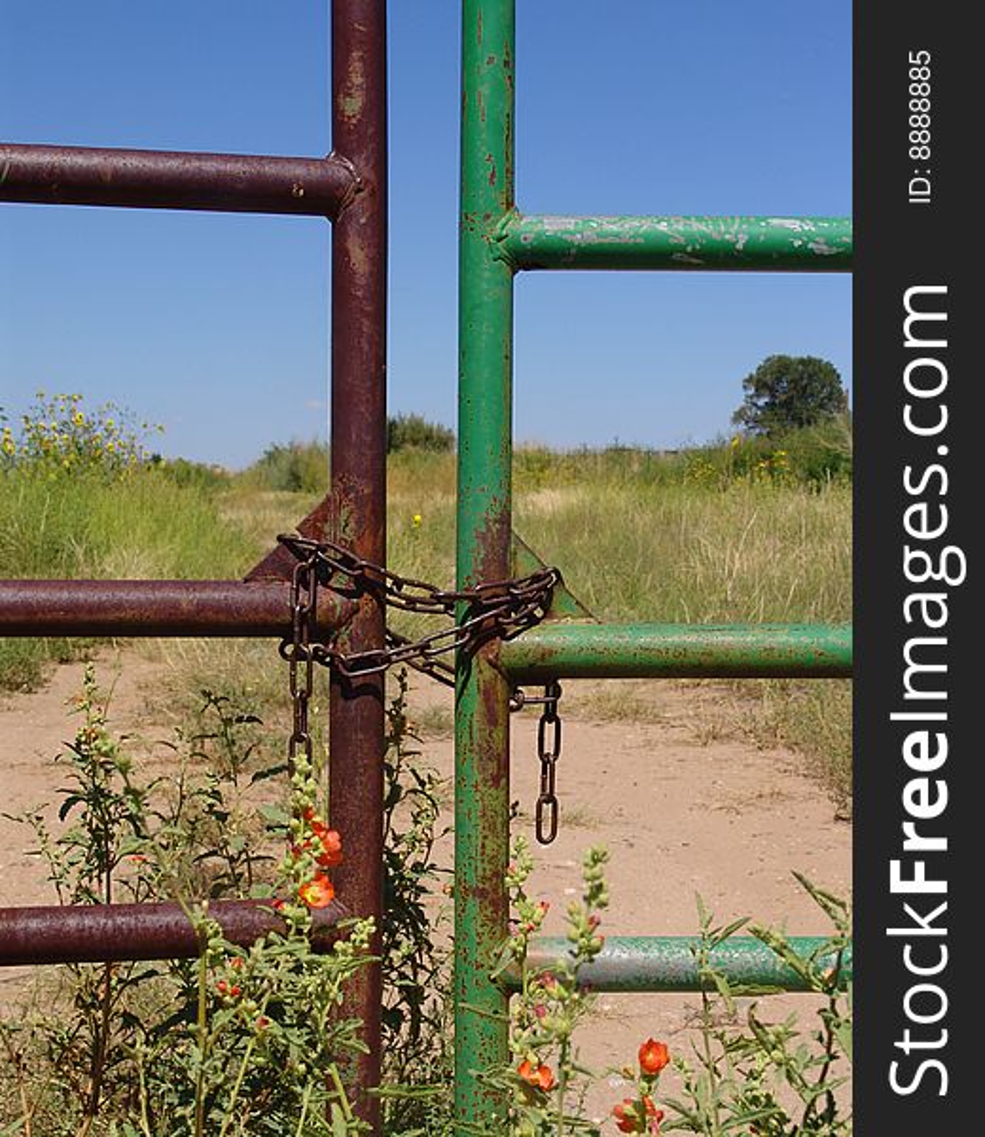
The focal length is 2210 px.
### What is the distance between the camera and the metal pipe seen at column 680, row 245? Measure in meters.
2.357 meters.

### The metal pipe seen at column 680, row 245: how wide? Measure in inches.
I'd put it at 2.1 inches.

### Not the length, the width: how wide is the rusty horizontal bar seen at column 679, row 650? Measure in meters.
Just about 0.057 meters.

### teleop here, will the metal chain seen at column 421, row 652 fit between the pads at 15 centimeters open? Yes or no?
No

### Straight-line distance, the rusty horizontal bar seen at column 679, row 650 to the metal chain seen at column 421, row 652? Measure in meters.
Approximately 0.282 meters.

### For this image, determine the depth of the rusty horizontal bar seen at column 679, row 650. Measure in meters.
The rusty horizontal bar seen at column 679, row 650 sits about 2.377 meters away.

